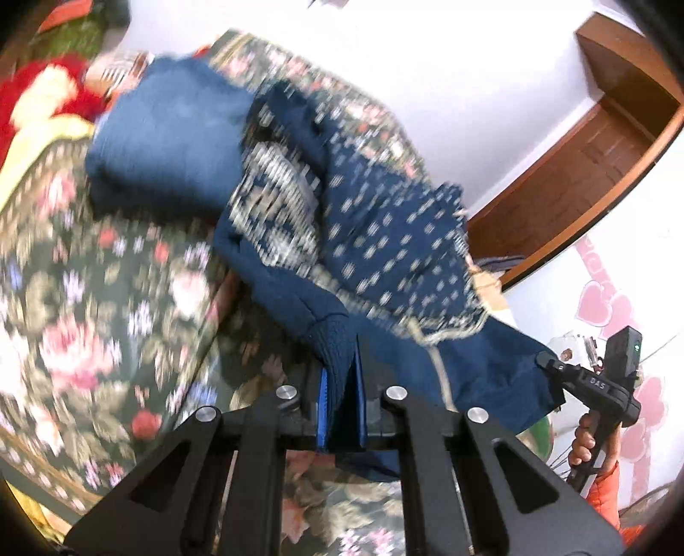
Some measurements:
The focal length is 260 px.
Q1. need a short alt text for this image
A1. A gripper holds a navy patterned garment over a floral bedspread while a second, hand-held gripper pulls at its other side.

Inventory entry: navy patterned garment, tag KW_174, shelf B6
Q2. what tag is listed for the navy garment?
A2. The tag listed is KW_174.

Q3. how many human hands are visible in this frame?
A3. One hand is visible, at the right side.

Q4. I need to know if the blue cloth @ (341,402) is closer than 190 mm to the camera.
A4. yes

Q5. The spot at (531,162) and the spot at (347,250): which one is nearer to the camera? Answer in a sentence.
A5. The nearer to the camera, of the spot at (531,162) and the spot at (347,250), is the spot at (347,250).

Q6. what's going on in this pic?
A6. Two black grippers are handling a navy garment with white markings on a floral-covered bed, with a folded blue cloth beside it and a person's hand holding the gripper on the right.

